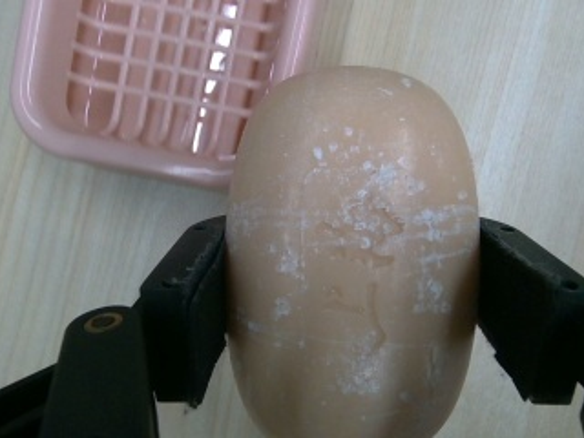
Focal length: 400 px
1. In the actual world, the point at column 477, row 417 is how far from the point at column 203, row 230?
About 13.0 cm.
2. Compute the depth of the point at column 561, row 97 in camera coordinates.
About 14.3 cm.
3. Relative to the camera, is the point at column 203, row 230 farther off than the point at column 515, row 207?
No.
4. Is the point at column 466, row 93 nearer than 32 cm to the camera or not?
Yes.
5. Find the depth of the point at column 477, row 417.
About 14.7 cm.
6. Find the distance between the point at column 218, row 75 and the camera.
About 14.2 cm.
